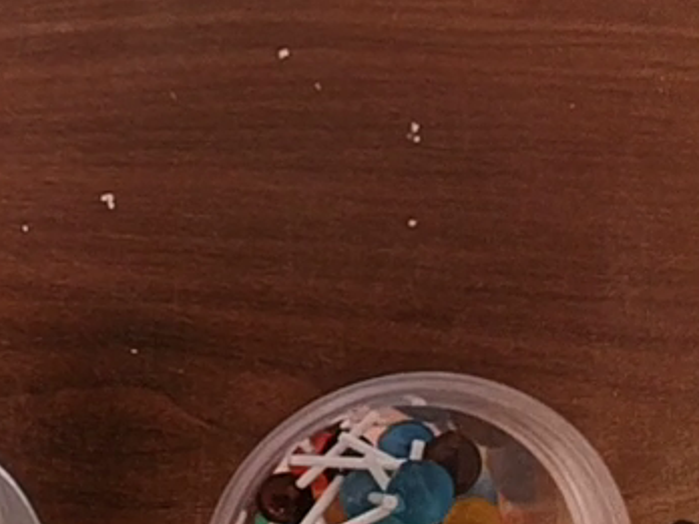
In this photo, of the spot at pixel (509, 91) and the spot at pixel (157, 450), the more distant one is the spot at pixel (509, 91).
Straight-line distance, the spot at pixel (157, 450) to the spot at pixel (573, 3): 9.7 inches.
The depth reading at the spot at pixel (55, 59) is 9.6 inches.
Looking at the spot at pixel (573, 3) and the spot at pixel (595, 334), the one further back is the spot at pixel (573, 3).
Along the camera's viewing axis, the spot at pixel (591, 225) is 9.5 inches out.
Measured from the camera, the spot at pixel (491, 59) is 10.3 inches away.
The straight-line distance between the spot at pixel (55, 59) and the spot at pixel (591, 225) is 8.6 inches.
